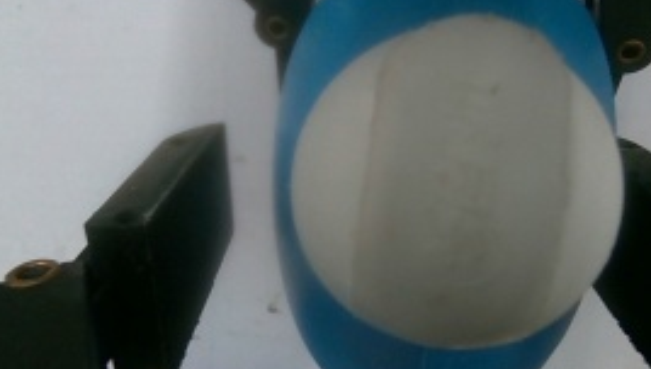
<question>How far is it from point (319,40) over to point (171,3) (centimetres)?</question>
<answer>Best guess: 29.7 centimetres.</answer>
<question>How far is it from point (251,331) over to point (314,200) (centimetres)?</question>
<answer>Best guess: 31.3 centimetres.</answer>
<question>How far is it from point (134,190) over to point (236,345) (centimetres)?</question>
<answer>Best guess: 30.3 centimetres.</answer>
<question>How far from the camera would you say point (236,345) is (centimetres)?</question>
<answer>Maybe 36.8 centimetres.</answer>
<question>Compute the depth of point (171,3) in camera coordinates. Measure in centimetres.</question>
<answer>The camera is 35.0 centimetres from point (171,3).</answer>
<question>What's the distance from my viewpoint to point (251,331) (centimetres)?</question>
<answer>Close to 36.6 centimetres.</answer>
